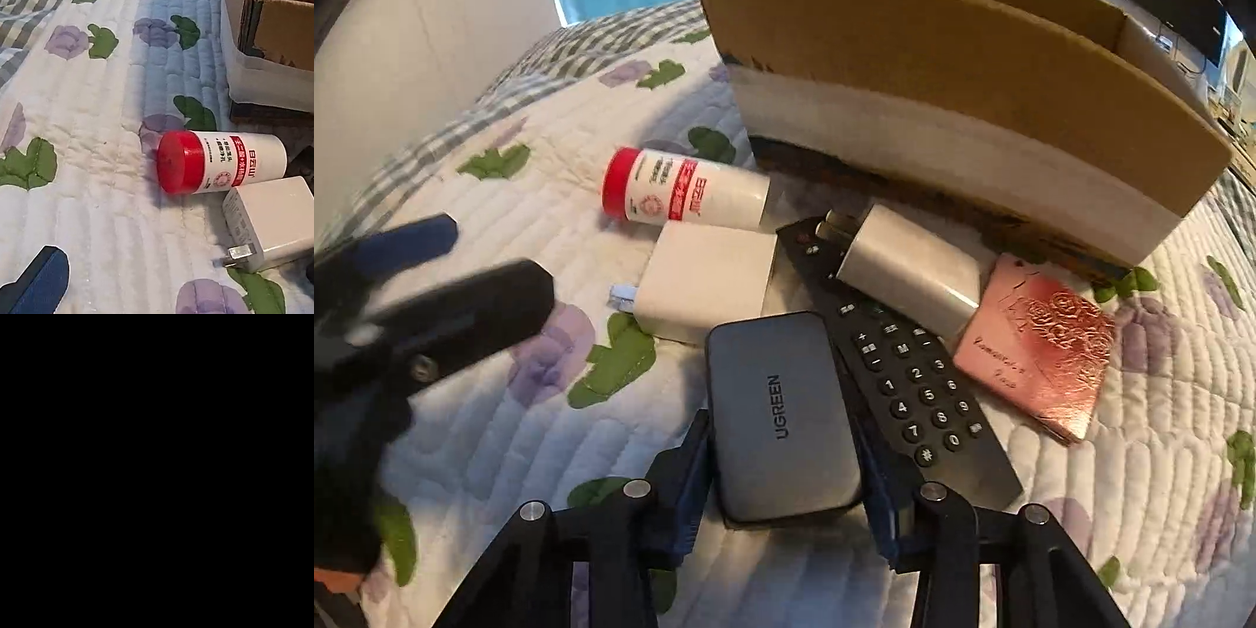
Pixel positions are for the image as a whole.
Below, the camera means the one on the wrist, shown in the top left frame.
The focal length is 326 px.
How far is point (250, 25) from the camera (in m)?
0.161
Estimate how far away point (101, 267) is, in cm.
12.9
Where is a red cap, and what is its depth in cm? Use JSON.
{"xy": [179, 163], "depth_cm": 17.0}
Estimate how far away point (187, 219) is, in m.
0.182
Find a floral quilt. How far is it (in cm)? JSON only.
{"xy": [106, 167], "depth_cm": 17.2}
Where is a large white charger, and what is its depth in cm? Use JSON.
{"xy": [275, 222], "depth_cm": 17.7}
